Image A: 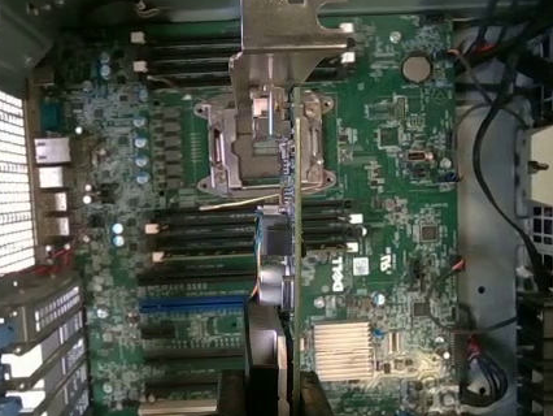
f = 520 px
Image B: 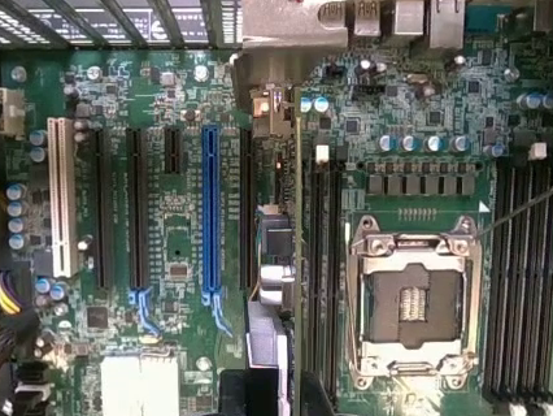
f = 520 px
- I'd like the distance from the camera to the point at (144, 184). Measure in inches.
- 11.0 in
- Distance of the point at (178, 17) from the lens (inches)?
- 8.9 in
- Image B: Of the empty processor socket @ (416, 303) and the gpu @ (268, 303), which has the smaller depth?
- the gpu
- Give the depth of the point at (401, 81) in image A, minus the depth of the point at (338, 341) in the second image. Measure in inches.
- 3.7 in
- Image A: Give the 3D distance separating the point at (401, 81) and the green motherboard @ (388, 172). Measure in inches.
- 2.6 in
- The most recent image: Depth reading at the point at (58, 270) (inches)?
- 10.5 in
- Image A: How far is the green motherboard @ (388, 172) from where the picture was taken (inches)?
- 15.4 in
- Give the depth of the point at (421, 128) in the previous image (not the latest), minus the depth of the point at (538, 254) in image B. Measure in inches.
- 3.6 in
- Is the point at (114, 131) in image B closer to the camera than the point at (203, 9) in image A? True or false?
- true
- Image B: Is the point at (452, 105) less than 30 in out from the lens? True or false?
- true
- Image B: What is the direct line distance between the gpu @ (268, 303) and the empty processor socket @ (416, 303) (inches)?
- 6.2 in
